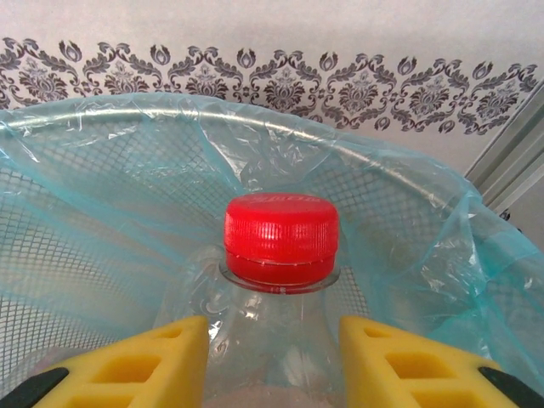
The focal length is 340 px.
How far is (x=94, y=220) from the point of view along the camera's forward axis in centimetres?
14.8

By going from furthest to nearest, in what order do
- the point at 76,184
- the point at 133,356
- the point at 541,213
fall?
the point at 541,213, the point at 76,184, the point at 133,356

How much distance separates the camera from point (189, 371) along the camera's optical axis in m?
0.074

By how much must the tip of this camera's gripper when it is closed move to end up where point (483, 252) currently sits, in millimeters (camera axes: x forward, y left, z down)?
(8, -64, -22)

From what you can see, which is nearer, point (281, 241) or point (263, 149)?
point (281, 241)

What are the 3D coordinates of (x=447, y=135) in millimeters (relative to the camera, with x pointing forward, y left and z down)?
(305, -161, -66)

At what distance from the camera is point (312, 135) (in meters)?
0.118

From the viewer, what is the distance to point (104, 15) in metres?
0.209

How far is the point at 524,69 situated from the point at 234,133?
10.05 inches

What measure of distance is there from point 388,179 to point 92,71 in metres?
0.228

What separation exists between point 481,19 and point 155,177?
234 millimetres

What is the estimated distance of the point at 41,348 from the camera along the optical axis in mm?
174

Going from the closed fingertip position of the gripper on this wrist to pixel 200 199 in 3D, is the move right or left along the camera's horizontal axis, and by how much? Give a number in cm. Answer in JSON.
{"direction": "left", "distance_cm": 3.2}

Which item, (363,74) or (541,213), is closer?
(363,74)

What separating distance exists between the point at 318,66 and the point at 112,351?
229 mm

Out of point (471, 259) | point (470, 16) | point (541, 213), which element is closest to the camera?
point (471, 259)

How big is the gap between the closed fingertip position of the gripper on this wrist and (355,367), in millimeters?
25

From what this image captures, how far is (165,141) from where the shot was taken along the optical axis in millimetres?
126

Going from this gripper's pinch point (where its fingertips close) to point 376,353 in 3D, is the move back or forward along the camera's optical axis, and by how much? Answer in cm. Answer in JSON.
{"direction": "back", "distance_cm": 2.4}

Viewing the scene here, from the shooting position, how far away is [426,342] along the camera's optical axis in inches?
2.89

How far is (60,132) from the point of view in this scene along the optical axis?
0.374 ft

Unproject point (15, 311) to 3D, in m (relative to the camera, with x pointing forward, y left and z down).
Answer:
(0.156, 0.121, 0.049)

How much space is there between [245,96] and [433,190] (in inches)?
7.42

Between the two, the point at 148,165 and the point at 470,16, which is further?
the point at 470,16

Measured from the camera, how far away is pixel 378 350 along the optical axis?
70mm

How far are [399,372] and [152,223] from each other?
124mm

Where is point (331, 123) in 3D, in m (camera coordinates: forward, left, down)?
(0.289, -0.051, -0.072)
